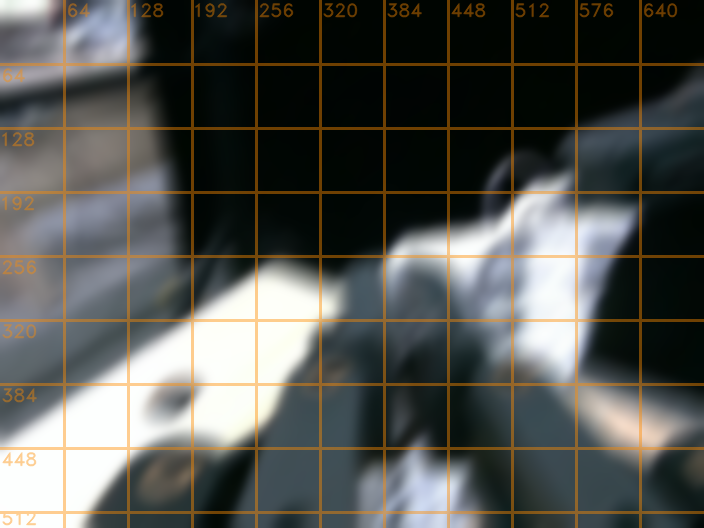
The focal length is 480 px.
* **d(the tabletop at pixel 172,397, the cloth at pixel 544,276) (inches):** 18.5
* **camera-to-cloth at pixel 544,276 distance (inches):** 5.2
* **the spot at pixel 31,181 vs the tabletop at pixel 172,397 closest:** tabletop at pixel 172,397
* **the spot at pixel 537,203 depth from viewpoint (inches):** 6.1
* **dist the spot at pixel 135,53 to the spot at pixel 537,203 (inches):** 66.5
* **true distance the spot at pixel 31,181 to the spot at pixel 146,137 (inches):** 15.2
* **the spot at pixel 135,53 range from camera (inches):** 59.8
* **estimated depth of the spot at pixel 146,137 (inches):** 64.5
